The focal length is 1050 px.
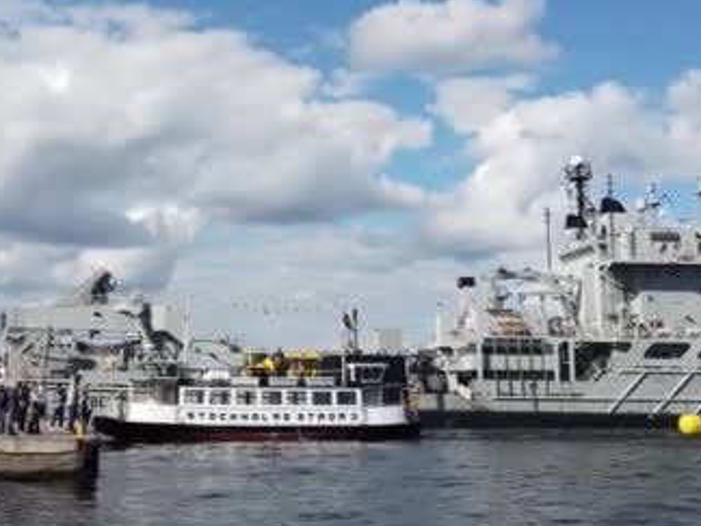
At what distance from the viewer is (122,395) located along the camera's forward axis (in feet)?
210

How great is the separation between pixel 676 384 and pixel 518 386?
31.2ft

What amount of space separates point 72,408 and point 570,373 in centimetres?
3254

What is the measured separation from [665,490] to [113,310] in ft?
140

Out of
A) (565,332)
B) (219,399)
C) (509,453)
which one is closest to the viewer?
(509,453)

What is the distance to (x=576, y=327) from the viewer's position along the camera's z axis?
2755 inches

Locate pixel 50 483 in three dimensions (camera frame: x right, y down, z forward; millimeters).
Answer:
(-9190, 6771, 32144)

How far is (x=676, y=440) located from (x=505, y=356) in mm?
13309

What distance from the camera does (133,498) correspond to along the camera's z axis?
1196 inches

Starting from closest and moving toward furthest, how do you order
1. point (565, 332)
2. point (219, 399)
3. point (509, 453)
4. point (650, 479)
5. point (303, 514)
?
1. point (303, 514)
2. point (650, 479)
3. point (509, 453)
4. point (219, 399)
5. point (565, 332)

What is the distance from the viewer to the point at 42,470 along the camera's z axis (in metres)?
32.8

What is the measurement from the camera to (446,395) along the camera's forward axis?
67.7 metres

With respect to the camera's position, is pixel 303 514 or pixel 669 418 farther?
pixel 669 418

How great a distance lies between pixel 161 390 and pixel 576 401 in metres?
25.7

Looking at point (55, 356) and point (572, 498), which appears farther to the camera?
point (55, 356)

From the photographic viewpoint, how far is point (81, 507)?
27792 mm

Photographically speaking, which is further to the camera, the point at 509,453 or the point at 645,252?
the point at 645,252

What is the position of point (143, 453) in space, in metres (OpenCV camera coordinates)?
(-9.57, 8.81, 48.68)

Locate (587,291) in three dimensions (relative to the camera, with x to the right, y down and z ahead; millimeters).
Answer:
(16045, 1899, 72595)

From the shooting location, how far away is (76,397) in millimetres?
51708

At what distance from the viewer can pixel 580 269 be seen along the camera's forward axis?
74.2 meters

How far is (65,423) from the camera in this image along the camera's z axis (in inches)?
2007

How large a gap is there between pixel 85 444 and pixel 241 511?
23.9ft
